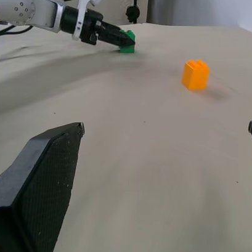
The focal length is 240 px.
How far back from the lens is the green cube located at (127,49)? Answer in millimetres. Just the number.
522
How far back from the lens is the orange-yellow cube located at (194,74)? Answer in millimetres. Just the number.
397
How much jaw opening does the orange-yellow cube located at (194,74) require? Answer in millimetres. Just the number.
43
